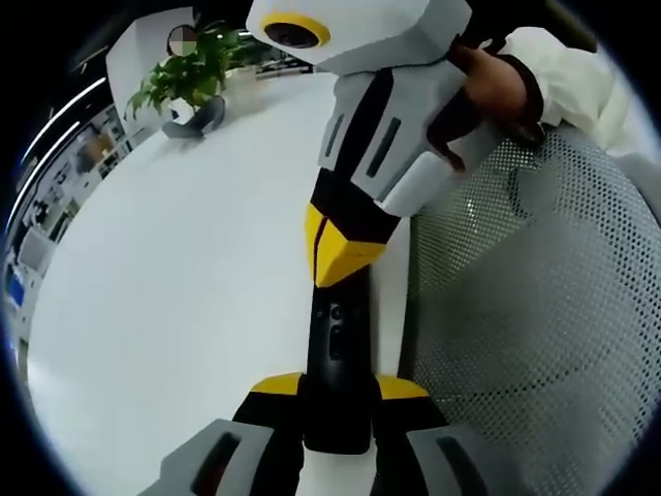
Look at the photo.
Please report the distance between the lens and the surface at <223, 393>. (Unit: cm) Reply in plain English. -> Relative to the camera, the surface at <223, 393> sits at a depth of 11.5 centimetres.
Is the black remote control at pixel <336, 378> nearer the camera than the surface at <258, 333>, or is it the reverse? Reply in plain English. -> The black remote control at pixel <336, 378> and the surface at <258, 333> differ in depth, and the closer of them is the black remote control at pixel <336, 378>.
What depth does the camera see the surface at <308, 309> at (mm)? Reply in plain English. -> The camera is separated from the surface at <308, 309> by 151 millimetres.
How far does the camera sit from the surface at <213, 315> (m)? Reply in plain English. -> From the viewpoint of this photo, the surface at <213, 315> is 0.147 metres away.
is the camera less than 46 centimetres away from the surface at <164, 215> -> Yep.
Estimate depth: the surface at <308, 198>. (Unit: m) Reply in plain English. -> Relative to the camera, the surface at <308, 198> sits at a depth of 0.215 metres.
